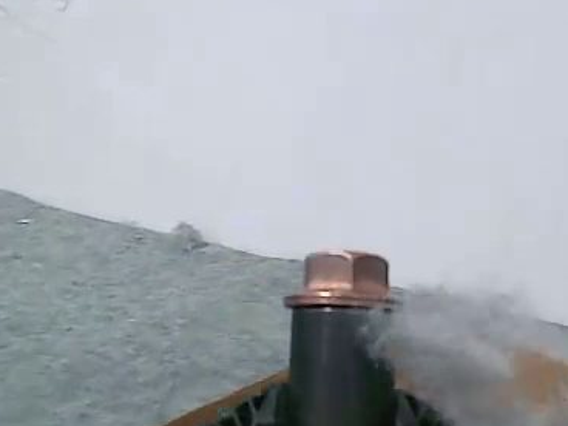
Work out how far the surface at <124, 306> is from the surface at <40, 419>. I need it in centimetres. Tell me briefly.
Answer: roughly 13.7cm
Distance of the surface at <16, 5> relative to the surface at <85, 70>, in centimetres? Tell me briefly.
Answer: Somewhere around 9.4cm.
Checking: how far is the surface at <85, 70> from my camera right now, in centimetres? Answer in a sentence.
Answer: It's about 65.4cm away.
Camera-to-surface at <16, 5> range, in centimetres? Tell me briefly.
Answer: 68.2cm, roughly.
Which sits further from the lens, the surface at <539, 138> or the surface at <40, 419>? Answer in a sentence.
Answer: I'd go with the surface at <539, 138>.
